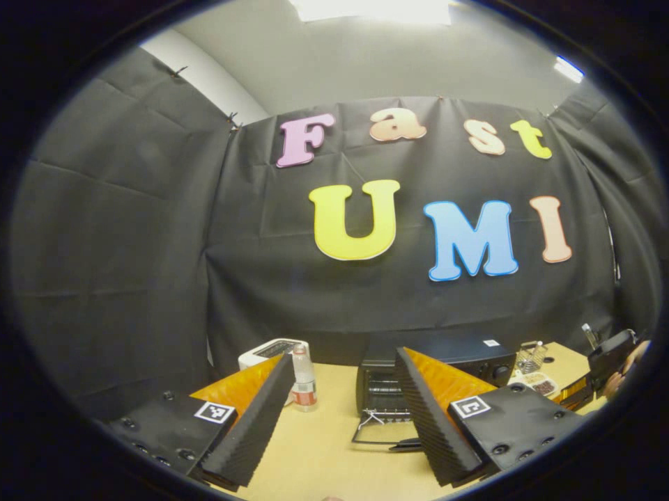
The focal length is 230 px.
Question: please estimate depth for the point at (351, 241)
Answer in centimeters. Roughly is fine. Digits only.
Answer: 81

Question: please estimate depth for the point at (448, 276)
Answer in centimeters. Roughly is fine. Digits only.
Answer: 71

Question: please estimate depth for the point at (242, 233)
Answer in centimeters. Roughly is fine. Digits only.
Answer: 91

Question: please estimate depth for the white toaster near (270, 351)
Answer in centimeters. Roughly is fine. Digits only.
Answer: 56

Question: please estimate depth for the point at (374, 170)
Answer in centimeters. Roughly is fine. Digits only.
Answer: 86

Question: please estimate depth for the point at (237, 299)
Answer in centimeters. Roughly is fine. Digits only.
Answer: 88

Question: Please tell me the depth of the point at (525, 218) as seen from the camera. Answer in centimeters. Roughly is fine. Digits only.
Answer: 65

